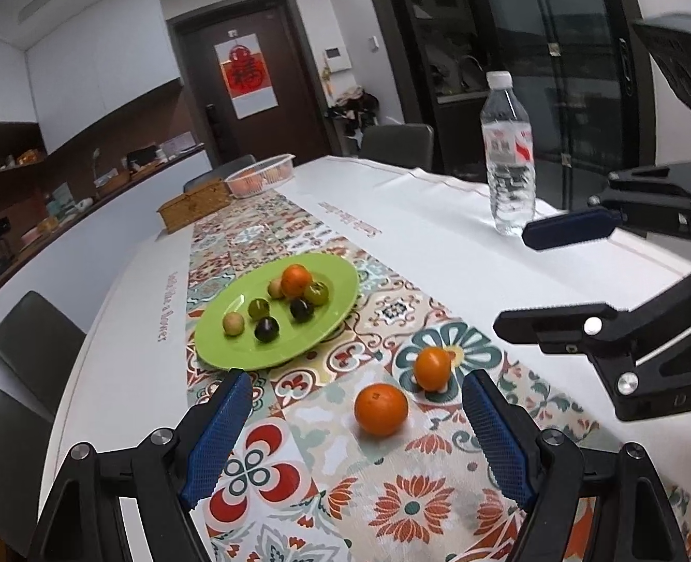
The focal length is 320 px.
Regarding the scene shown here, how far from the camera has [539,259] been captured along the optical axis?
335mm

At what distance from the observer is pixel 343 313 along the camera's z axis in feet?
1.051

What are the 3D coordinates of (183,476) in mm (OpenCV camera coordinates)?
(-42, 50, 63)

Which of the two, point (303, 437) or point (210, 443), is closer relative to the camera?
point (210, 443)

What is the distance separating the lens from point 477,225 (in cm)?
44.2

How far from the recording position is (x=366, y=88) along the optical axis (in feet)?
6.732

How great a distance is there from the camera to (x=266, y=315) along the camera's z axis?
0.371 metres

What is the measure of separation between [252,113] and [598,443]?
2570 millimetres

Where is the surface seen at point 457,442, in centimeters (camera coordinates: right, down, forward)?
(7.8, 11.3, 19.2)

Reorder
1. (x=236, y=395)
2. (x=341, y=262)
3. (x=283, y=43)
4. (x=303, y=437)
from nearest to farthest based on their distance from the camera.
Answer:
1. (x=236, y=395)
2. (x=303, y=437)
3. (x=341, y=262)
4. (x=283, y=43)

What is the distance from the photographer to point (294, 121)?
2.271m

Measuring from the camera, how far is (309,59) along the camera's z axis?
194.4 cm

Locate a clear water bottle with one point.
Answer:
(509,159)

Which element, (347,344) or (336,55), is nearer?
(347,344)

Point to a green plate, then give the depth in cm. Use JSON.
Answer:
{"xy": [226, 346], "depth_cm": 34.4}

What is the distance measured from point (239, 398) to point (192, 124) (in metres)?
2.270

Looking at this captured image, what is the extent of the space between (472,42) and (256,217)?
292.3 centimetres

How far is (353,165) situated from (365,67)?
4.912 ft

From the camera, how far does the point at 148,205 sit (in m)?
1.674
